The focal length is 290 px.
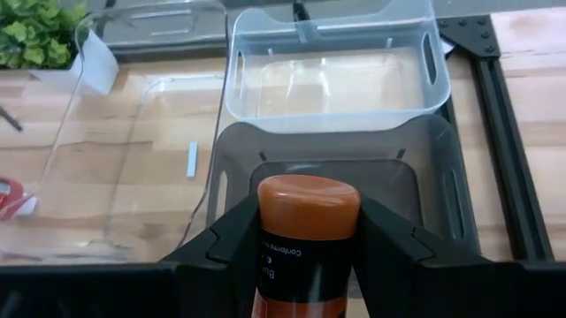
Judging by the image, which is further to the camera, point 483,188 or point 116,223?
point 116,223

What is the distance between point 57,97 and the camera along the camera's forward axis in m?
0.423

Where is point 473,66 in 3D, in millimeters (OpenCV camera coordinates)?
(218, -102, 325)

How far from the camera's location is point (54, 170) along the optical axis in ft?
1.230

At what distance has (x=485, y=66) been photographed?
1.016ft

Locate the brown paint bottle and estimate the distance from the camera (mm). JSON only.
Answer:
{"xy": [308, 231], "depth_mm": 83}

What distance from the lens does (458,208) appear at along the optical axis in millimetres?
244

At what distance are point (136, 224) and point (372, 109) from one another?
30.2 centimetres

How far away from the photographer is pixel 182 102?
0.381 metres

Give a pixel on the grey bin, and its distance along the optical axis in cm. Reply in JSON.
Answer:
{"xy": [442, 191], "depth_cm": 25.8}

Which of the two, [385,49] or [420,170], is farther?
[385,49]

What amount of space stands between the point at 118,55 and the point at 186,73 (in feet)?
0.349

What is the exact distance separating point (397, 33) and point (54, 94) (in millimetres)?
489

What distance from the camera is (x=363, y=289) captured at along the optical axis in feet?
0.283

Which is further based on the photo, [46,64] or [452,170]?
[46,64]

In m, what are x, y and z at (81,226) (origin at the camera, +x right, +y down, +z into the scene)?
(-0.237, 0.084, 0.338)

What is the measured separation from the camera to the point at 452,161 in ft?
0.766

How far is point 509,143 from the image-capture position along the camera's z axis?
28.7cm

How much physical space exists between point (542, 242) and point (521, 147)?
0.089m
